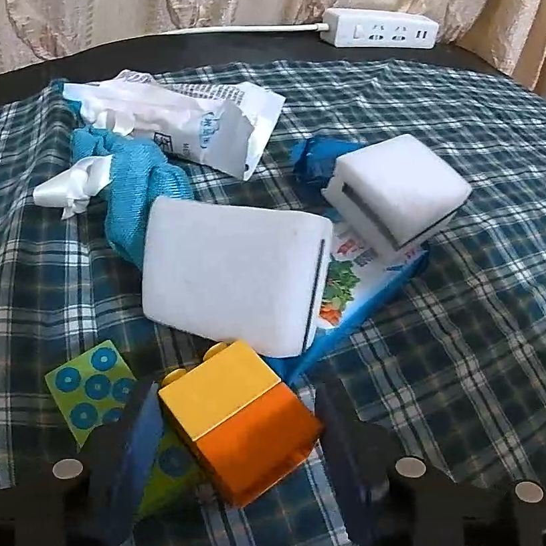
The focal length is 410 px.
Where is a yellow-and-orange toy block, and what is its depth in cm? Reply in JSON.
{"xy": [245, 425], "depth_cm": 10.6}
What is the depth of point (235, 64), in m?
0.354
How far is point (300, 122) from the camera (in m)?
0.281
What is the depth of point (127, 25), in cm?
36.9
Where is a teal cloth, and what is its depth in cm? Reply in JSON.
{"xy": [140, 172], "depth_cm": 14.6}
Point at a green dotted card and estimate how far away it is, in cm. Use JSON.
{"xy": [89, 386], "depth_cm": 13.1}
